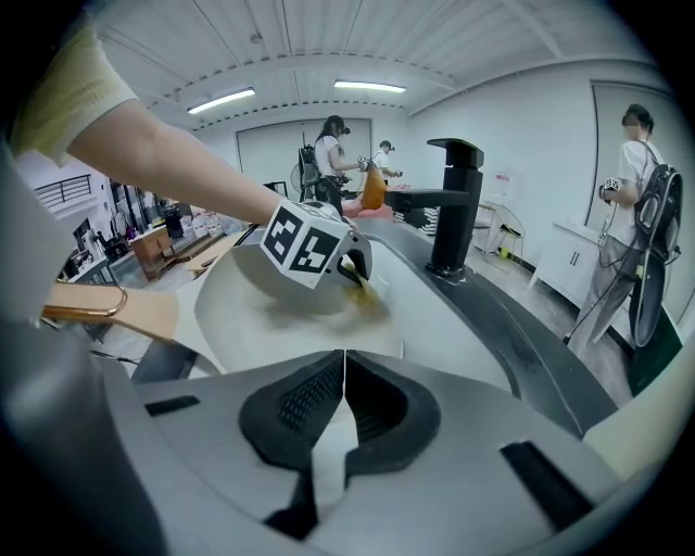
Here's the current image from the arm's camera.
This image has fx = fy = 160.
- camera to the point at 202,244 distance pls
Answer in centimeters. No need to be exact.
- Maybe 283 centimeters.
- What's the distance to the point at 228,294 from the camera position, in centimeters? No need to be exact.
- It's roughly 19 centimeters from the lens.
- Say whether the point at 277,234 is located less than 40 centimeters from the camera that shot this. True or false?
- true
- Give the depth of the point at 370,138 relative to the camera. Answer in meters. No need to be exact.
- The point at 370,138 sits about 3.57 meters away.
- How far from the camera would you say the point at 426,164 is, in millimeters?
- Approximately 3191 millimeters.
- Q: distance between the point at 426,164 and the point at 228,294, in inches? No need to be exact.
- About 174 inches.
